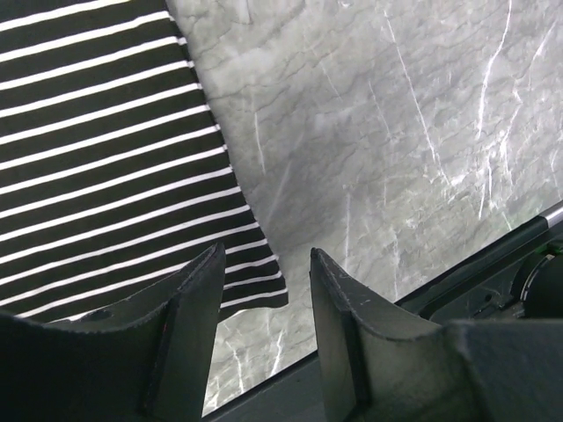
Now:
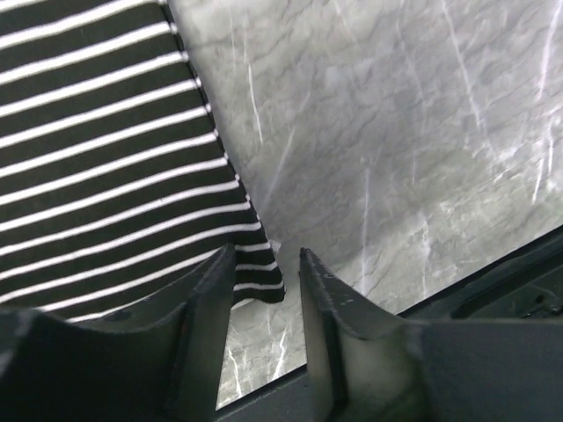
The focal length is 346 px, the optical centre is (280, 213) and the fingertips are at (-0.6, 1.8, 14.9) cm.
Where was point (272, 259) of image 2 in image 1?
[277, 268]
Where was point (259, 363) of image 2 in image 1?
[259, 361]
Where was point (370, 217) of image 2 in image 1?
[351, 233]
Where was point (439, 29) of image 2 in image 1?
[401, 85]
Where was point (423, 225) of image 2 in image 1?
[393, 239]
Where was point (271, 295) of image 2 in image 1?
[276, 301]
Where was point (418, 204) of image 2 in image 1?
[389, 221]
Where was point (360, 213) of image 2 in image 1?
[343, 229]
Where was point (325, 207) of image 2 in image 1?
[314, 225]
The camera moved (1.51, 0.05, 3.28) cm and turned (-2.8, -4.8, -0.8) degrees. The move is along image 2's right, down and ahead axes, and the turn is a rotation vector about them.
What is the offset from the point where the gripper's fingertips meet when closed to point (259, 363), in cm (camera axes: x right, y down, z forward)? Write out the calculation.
Match in image 1: (259, 361)
Lens distortion: small
Corrected for the turn = (259, 361) rotated by (2.8, 4.8, 0.8) degrees = (286, 341)
Disparity in x = 286 - 259 = 27 px
Pixels from centre = 286 - 280 = 6 px
Depth = (focal length * move right - pixels from centre * move ahead) / disparity = (346 * 1.51 - 6 * 3.28) / 27 = (522.46 - 19.68) / 27 = 502.78 / 27 = 18.6 cm
Right of the camera ~ -1.2 cm
Down from the camera ~ 8.2 cm
Offset = (right, down, depth) - fingertips = (-1.2, 8.2, 18.6) - (-0.6, 1.8, 14.9) = (-0.6, 6.4, 3.7) cm
Between the fingers? no
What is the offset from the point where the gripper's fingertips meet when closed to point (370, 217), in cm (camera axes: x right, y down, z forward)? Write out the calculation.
Match in image 1: (351, 233)
Lens distortion: small
Corrected for the turn = (351, 233) rotated by (2.8, 4.8, 0.8) degrees = (381, 218)
Disparity in x = 381 - 370 = 11 px
Pixels from centre = 381 - 280 = 101 px
Depth = (focal length * move right - pixels from centre * move ahead) / disparity = (346 * 1.51 - 101 * 3.28) / 11 = (522.46 - 331.28) / 11 = 191.18 / 11 = 17.4 cm
Right of the camera = (x - centre x) * depth / focal length = (370 - 280) * 17.4 / 346 = 4.5 cm
Down from the camera = (y - centre y) * depth / focal length = (217 - 213) * 17.4 / 346 = 0.2 cm
Offset = (right, down, depth) - fingertips = (4.5, 0.2, 17.4) - (-0.6, 1.8, 14.9) = (5.1, -1.6, 2.5) cm
Between the fingers? no
